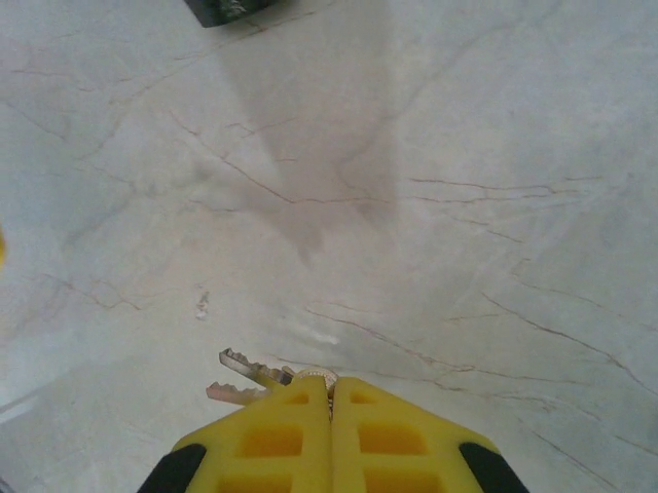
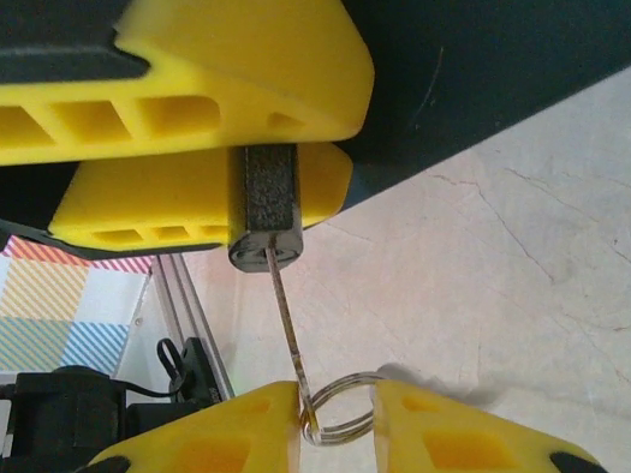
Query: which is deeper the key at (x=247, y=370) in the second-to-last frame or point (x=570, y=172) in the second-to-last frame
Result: the key at (x=247, y=370) in the second-to-last frame
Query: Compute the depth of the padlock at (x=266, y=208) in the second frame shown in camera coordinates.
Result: 7.8 cm
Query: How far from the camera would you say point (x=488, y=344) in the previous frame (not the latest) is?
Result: 9.4 cm
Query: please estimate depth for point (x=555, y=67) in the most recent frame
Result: 6.5 cm
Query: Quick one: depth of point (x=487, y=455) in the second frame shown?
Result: 7.0 cm
